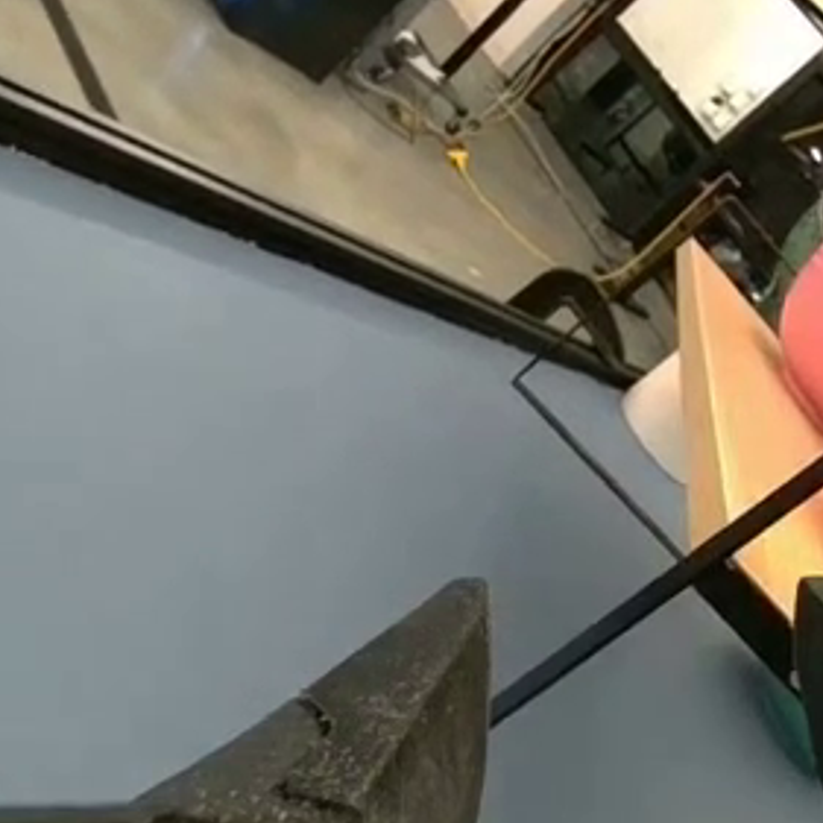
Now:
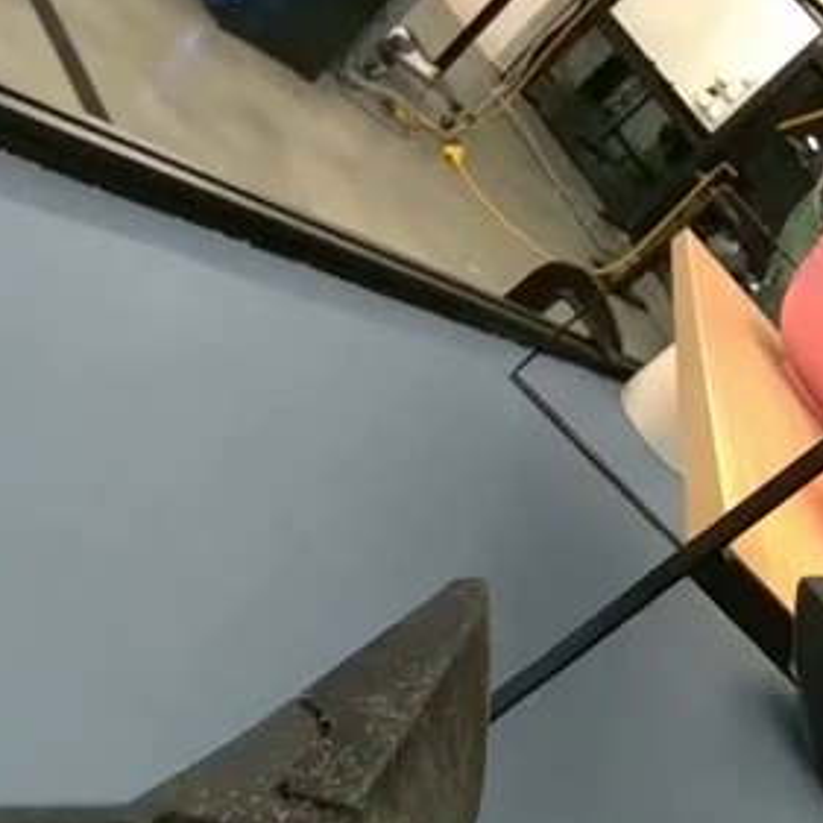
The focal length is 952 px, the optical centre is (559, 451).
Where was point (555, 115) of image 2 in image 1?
[559, 122]
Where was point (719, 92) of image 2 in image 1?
[723, 101]
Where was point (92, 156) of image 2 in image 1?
[101, 154]
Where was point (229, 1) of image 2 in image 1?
[238, 2]
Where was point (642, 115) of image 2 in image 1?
[647, 123]
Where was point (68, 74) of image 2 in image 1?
[75, 71]
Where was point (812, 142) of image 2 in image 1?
[816, 153]
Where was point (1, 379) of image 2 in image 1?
[6, 375]
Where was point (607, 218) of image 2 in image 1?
[610, 225]
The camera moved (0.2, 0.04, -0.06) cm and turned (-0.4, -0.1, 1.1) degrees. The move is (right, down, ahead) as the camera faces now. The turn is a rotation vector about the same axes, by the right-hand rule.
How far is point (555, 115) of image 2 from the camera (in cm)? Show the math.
Same point in image 1: (559, 122)
Lens distortion: small
With the camera's turn undone = (559, 122) rotated by (0.4, 0.1, -1.1) degrees = (554, 115)
Parallax in x = 554 - 555 = -1 px, too small to triangulate
Estimated depth ≈ 311.6 cm
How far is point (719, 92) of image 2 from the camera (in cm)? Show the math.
Same point in image 1: (723, 101)
Lens distortion: small
With the camera's turn undone = (723, 101) rotated by (0.4, 0.1, -1.1) degrees = (718, 90)
Parallax in y = 90 - 92 = -2 px, too small to triangulate
Estimated depth ≈ 284.1 cm
